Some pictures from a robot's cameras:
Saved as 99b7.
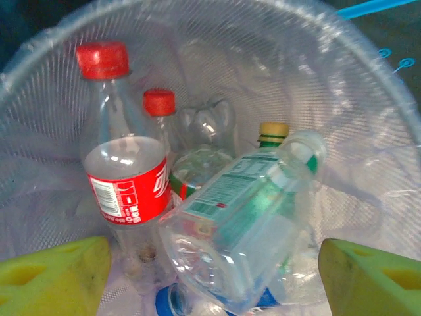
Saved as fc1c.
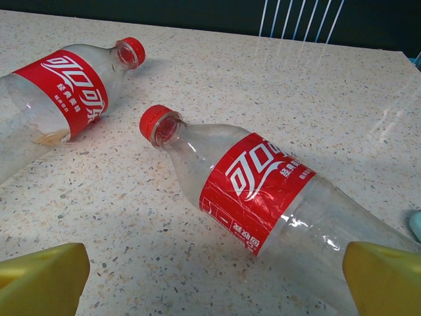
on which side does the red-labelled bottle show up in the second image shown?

right

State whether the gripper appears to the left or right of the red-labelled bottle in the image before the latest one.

right

